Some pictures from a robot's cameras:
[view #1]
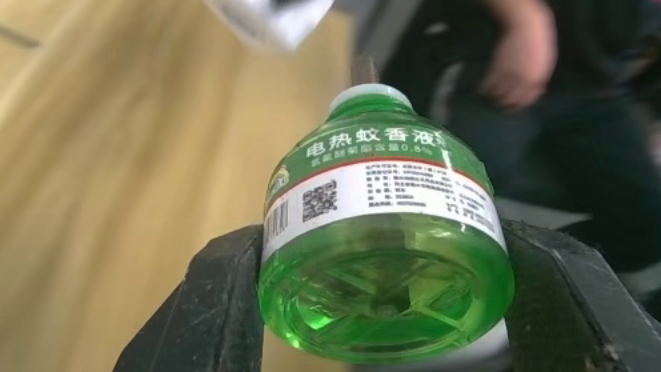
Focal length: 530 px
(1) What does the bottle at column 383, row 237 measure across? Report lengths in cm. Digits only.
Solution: 4.0
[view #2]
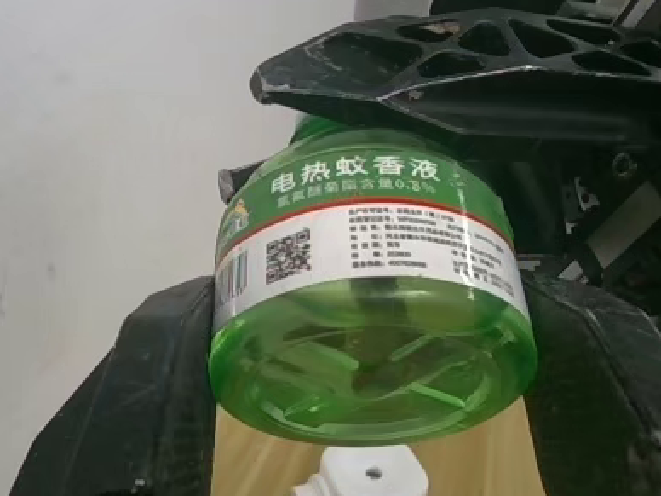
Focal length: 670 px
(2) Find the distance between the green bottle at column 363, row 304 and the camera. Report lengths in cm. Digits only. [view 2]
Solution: 7.5
